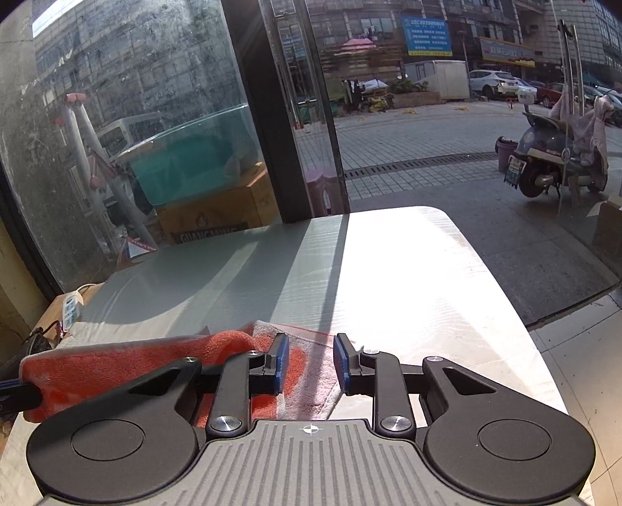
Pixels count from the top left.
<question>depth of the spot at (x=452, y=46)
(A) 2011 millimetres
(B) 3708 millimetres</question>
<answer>(B) 3708 millimetres</answer>
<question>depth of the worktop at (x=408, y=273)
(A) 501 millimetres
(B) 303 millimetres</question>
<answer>(B) 303 millimetres</answer>
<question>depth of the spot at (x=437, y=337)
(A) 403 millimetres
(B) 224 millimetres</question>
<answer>(B) 224 millimetres</answer>
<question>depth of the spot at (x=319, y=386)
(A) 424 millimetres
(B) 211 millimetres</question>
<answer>(B) 211 millimetres</answer>
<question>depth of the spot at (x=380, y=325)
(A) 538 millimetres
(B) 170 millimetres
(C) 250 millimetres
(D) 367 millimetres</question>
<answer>(C) 250 millimetres</answer>
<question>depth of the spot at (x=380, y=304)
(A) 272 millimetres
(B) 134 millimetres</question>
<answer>(A) 272 millimetres</answer>
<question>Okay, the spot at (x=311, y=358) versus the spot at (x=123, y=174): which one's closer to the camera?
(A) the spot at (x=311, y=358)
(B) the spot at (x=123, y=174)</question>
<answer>(A) the spot at (x=311, y=358)</answer>
